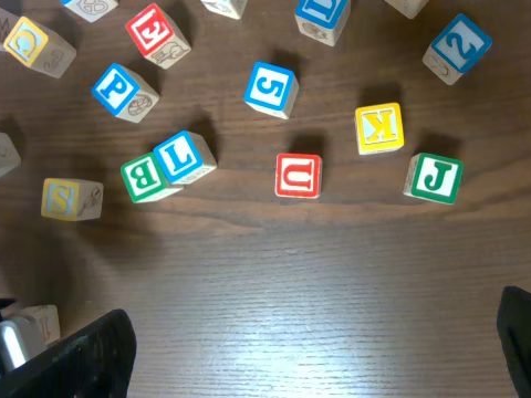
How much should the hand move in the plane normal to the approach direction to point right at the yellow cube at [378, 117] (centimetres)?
right 5.0, up 1.9
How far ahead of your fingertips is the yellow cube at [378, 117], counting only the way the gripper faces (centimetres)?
17.3
